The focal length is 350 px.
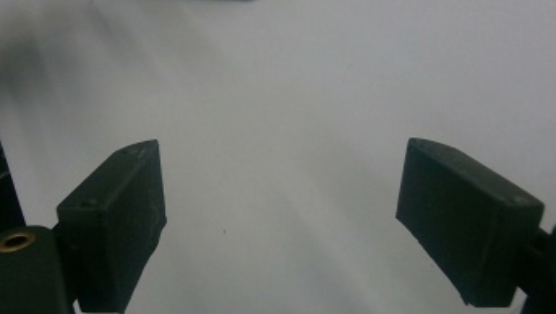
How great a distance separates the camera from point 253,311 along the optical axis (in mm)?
181

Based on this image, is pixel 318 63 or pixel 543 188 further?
pixel 318 63

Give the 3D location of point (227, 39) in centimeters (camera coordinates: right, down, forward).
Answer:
(-4.0, -9.4, 28.2)

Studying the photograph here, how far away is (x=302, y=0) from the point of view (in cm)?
28.6

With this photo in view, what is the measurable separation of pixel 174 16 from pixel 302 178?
0.200 meters

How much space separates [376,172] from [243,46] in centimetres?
14.5

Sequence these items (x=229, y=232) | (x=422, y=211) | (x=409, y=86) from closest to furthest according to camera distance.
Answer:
(x=422, y=211)
(x=229, y=232)
(x=409, y=86)

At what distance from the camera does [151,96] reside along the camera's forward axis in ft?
0.886

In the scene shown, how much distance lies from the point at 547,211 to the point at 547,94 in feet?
0.234

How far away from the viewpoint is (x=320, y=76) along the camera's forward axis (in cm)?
24.6

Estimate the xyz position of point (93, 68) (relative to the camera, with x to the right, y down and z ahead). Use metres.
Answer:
(-0.162, -0.077, 0.301)

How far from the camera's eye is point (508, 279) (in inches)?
2.95

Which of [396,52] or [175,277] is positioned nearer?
[175,277]

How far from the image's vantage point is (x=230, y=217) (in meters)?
0.209

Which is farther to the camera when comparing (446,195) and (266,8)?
(266,8)

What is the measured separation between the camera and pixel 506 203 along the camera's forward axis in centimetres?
7.0

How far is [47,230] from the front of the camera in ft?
0.224

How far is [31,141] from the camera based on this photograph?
0.275 metres

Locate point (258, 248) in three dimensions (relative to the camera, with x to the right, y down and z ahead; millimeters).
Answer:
(-11, 52, 197)

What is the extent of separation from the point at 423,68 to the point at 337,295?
15.2cm

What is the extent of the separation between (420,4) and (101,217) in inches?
10.44

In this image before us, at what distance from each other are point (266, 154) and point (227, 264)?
72 mm

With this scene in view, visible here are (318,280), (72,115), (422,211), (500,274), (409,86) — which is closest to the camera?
(500,274)
